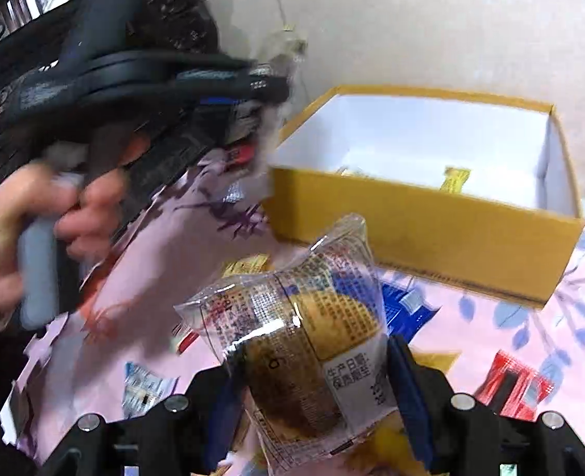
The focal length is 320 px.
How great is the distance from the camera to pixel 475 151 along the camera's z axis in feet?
1.26

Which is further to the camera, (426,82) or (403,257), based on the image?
(426,82)

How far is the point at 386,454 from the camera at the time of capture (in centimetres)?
17.7

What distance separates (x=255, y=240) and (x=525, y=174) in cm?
39.2

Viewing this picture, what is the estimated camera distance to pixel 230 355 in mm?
101

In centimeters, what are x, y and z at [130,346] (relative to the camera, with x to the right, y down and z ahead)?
(-21.1, 13.4, 35.5)

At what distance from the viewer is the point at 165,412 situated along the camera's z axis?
0.228ft

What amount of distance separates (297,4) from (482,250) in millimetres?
409

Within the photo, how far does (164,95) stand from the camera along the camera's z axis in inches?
5.10

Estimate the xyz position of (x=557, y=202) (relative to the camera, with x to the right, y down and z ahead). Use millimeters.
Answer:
(267, -43, 240)

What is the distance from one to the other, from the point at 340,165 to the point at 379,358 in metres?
0.42

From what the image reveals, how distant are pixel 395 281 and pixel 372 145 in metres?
0.26

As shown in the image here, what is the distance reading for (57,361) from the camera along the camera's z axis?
1.205ft

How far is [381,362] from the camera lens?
0.347ft

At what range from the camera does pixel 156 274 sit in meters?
0.44

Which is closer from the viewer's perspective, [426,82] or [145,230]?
[426,82]

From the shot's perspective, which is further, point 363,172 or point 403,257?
point 363,172

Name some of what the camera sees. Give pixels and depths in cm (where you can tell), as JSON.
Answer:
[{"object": "yellow box", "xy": [408, 228], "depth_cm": 26.2}, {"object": "pink tablecloth", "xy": [579, 331], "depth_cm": 19.9}, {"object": "clear-wrapped cake packet", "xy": [304, 337]}]
